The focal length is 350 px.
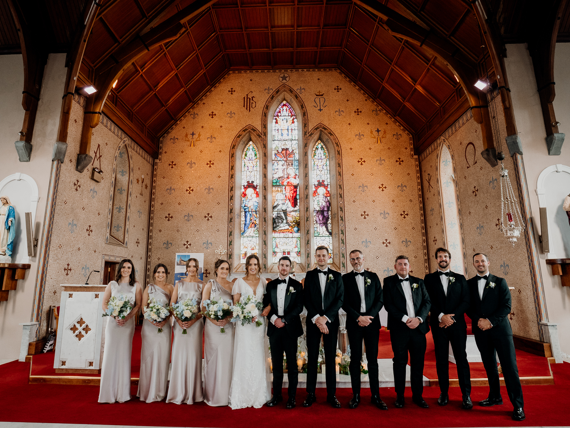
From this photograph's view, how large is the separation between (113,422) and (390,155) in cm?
846

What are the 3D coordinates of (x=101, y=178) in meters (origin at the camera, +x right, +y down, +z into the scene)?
(-3.80, -0.74, 7.28)

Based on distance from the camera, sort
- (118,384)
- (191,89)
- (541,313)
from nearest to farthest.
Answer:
(118,384)
(541,313)
(191,89)

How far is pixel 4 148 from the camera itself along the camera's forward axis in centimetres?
625

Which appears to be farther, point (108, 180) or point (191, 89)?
point (191, 89)

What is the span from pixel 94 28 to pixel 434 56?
21.4 feet

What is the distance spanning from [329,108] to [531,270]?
21.1ft

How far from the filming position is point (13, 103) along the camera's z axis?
6.54 metres

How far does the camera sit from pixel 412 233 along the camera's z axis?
8974mm

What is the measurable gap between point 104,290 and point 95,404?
159cm

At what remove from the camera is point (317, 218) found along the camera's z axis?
9.29m

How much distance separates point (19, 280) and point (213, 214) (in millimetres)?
4428

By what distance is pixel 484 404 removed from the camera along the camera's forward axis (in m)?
3.21

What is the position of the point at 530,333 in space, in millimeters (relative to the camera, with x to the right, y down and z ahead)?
(3793, 1838, 5258)

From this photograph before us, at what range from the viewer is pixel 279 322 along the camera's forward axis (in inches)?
131

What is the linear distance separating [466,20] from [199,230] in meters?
7.36

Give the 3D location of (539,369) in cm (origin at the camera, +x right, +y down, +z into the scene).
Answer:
(318, 194, 424)

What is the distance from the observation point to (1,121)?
21.2 ft

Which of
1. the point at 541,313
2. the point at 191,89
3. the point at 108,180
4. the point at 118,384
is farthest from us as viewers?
the point at 191,89

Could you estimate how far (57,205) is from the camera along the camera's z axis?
6.03 meters

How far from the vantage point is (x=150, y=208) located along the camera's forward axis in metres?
9.35

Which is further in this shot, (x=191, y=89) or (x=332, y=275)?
(x=191, y=89)

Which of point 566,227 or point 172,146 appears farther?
point 172,146
